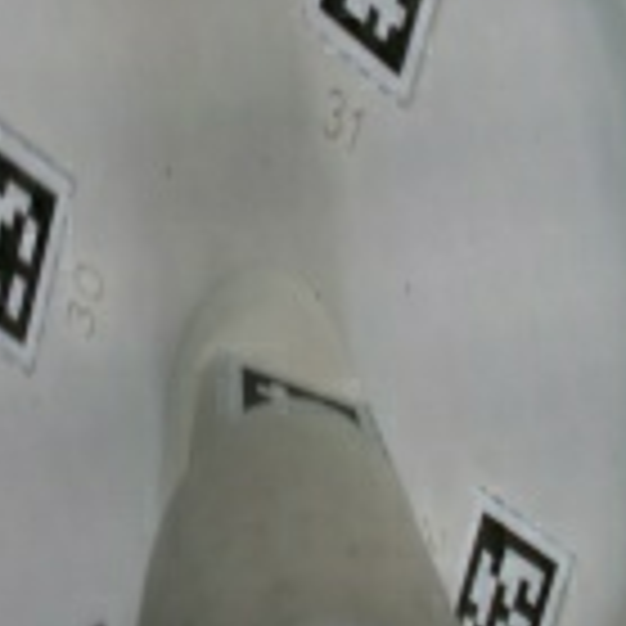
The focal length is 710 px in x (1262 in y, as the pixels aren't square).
distance camera to the tagged disc at <155, 65> (cm) = 14.8
true distance the spot at pixel <520, 542> to the tagged disc at <155, 65> (cm) = 10.4
the spot at pixel <583, 385> distance from viewpoint (cm) = 16.9
the spot at pixel <60, 443> depth estimate (cm) = 15.3
